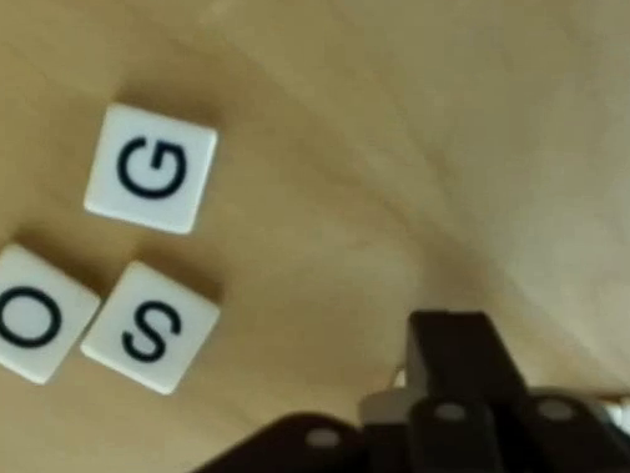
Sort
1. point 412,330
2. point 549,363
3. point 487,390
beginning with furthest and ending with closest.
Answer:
point 549,363 > point 412,330 > point 487,390

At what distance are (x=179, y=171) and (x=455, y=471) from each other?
0.072 m

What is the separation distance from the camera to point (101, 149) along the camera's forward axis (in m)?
0.150

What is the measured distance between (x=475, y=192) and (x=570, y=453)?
0.212 ft

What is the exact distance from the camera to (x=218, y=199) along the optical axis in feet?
0.528

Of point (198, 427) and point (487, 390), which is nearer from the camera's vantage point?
point (487, 390)

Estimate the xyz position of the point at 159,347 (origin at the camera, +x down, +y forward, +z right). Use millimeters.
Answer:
(20, 160, -27)

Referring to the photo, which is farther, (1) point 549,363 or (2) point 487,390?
(1) point 549,363

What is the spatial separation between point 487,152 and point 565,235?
0.078 feet

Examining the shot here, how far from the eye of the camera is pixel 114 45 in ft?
0.496

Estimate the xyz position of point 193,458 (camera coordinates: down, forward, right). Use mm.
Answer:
(42, 172, -23)

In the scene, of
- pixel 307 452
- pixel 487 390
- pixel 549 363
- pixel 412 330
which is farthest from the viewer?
pixel 549 363

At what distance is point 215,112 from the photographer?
157 millimetres

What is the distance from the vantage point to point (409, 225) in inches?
6.69

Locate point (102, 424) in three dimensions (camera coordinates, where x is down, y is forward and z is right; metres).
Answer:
(0.035, 0.166, -0.039)

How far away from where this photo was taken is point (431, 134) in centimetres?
16.7

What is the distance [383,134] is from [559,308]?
0.051 m

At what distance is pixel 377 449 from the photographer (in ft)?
0.416

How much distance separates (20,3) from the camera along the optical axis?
0.481ft

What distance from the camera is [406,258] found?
17.1 cm

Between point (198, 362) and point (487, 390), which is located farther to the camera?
point (198, 362)

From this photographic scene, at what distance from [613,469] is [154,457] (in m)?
0.090
